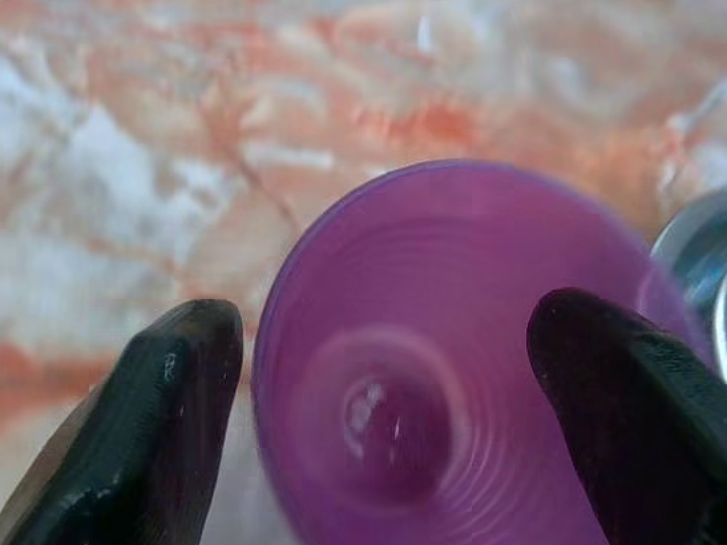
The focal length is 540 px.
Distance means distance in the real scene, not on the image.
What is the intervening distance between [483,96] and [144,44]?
0.156m

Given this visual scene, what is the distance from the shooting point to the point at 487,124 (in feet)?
0.814

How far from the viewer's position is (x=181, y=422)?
6.4 cm

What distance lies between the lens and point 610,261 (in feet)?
0.379

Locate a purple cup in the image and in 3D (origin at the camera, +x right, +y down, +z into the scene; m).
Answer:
(449, 383), at (0.024, 0.030, 0.149)

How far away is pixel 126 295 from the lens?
0.559 ft

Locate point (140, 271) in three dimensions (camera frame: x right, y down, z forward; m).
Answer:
(-0.073, 0.000, 0.176)

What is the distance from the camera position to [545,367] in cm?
9.9

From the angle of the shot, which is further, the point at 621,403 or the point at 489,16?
the point at 489,16

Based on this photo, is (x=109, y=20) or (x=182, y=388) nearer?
(x=182, y=388)

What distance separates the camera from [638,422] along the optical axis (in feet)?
0.229

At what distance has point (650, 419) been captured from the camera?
2.67 inches

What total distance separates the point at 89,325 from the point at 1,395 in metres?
0.029

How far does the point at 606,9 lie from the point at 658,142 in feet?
0.374

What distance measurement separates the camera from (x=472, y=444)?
0.147 metres

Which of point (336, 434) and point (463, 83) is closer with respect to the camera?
point (336, 434)

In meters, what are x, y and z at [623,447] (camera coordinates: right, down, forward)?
(0.035, 0.023, 0.073)
